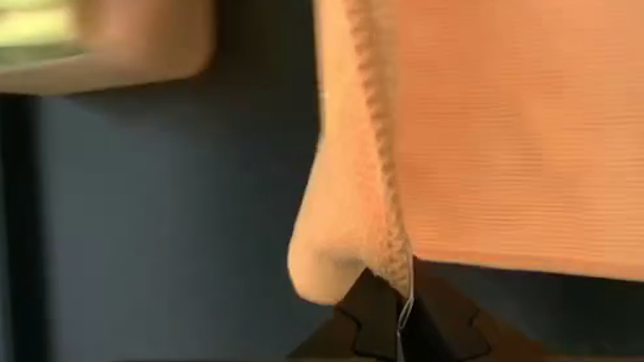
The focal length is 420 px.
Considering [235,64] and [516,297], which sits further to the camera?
[235,64]

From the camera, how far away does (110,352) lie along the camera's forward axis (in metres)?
0.307

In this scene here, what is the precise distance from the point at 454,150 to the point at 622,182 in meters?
0.061

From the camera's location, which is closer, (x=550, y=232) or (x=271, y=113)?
(x=550, y=232)

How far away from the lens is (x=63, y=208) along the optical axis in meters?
0.337

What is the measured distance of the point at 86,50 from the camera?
22.1 cm

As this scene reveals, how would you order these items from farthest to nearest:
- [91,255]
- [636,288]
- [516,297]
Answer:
1. [91,255]
2. [516,297]
3. [636,288]

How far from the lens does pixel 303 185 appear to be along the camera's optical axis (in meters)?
0.222

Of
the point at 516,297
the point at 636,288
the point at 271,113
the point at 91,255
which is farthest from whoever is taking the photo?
the point at 91,255

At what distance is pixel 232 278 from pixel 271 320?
35mm

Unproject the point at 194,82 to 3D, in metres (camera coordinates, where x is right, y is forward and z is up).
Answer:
(-0.076, 0.264, 0.059)

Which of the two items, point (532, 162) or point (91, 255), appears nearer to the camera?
point (532, 162)

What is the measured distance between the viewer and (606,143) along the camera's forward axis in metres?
0.145

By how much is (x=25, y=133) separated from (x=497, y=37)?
0.364 m

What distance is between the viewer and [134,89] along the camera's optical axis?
0.294 m

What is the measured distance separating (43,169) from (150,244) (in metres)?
0.136

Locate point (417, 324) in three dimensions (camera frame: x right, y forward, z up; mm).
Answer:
(18, 78, -27)

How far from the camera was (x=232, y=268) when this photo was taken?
24.7 centimetres

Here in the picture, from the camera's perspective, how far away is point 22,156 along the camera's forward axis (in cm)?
35.9

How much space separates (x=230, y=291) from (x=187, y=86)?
4.97 inches

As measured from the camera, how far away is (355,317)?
0.070 m

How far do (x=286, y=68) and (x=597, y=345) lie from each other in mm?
191

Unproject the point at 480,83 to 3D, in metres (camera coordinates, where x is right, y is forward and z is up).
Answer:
(0.064, 0.166, 0.039)
